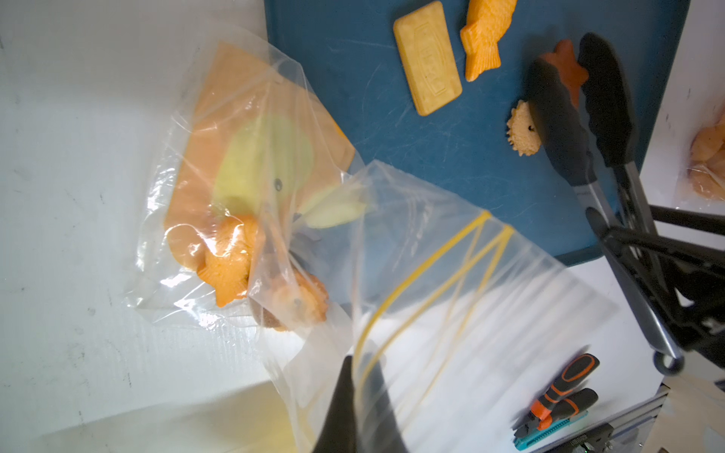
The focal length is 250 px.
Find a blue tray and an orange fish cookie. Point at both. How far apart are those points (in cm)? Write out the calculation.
Blue tray: at (451, 147), depth ≈ 19.9 cm
Orange fish cookie: at (225, 269), depth ≈ 14.9 cm
Offset in the image plane ≈ 17.2 cm
Depth offset = 19.9 − 14.9 = 5.0 cm
Distance = √(offset in the image plane² + depth offset²) = √(17.2² + 5.0²) = 17.9 cm
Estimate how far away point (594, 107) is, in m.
0.213
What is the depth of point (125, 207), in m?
0.144
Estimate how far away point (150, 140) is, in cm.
14.0
